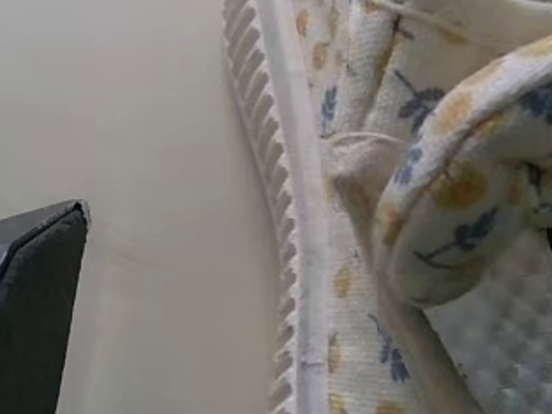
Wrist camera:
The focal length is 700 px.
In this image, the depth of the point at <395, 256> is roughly 9 cm.
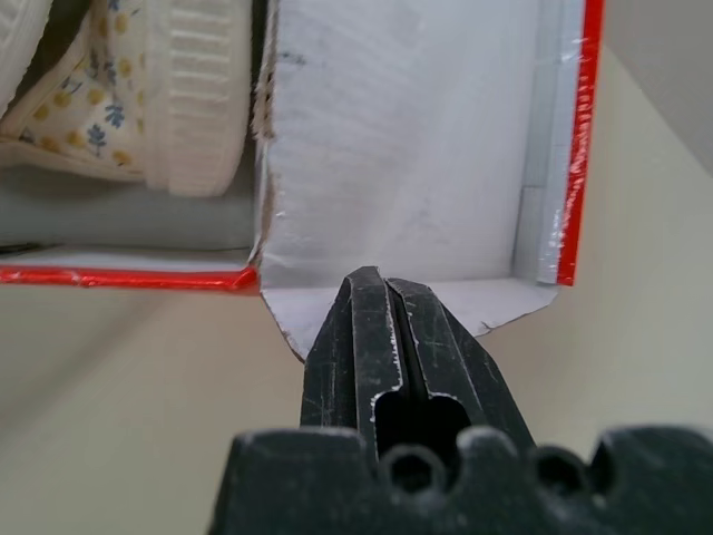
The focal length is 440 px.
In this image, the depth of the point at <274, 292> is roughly 10 cm.
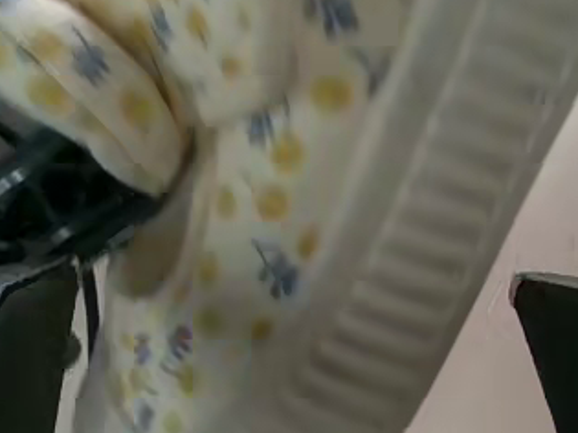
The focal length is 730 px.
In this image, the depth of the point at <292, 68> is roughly 11 cm.
